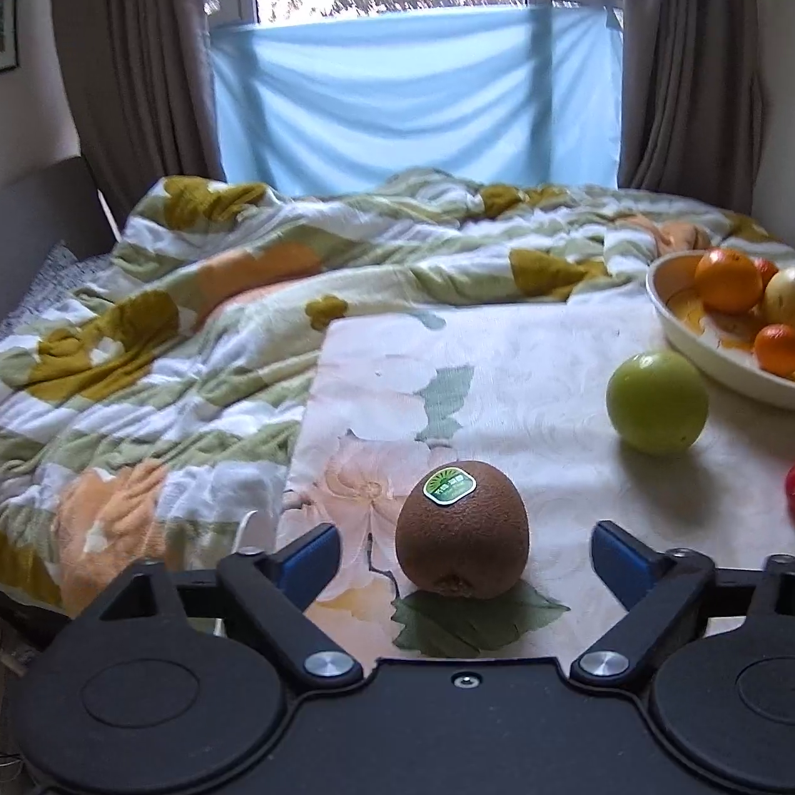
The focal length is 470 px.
Depth-wise, which is further back, the kiwi or the rumpled floral duvet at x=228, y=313?
Answer:
the rumpled floral duvet
How wide must the gripper open to fit around the kiwi?
Answer:
about 5.1 centimeters
